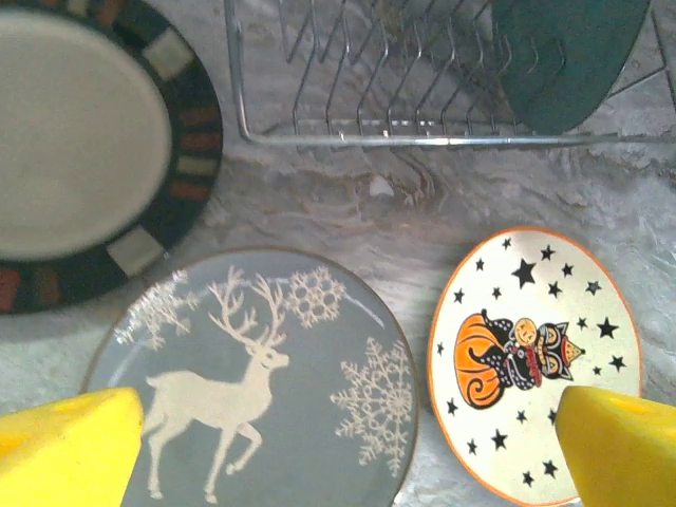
Question: Work out whether the round grey reindeer plate near (x=254, y=386) or the point at (x=427, y=312) is the more distant one.
Answer: It's the point at (x=427, y=312).

Question: Work out whether the point at (x=626, y=420) or the point at (x=230, y=118) is the more distant one.
Answer: It's the point at (x=230, y=118).

Question: Work out whether the point at (x=466, y=223) or the point at (x=606, y=471) is the more distant one.
Answer: It's the point at (x=466, y=223).

Question: What is the depth value of the point at (x=500, y=467) (centimetres)?
Answer: Somewhere near 31.6 centimeters.

Question: Give me the range from the camera to the point at (x=409, y=319). (in centimetres)
Answer: Somewhere near 33.0 centimeters.

Question: how far away is the round grey reindeer plate near (x=254, y=386) from the point at (x=230, y=118)
(in centimetres)
Answer: approx 19.4 centimeters

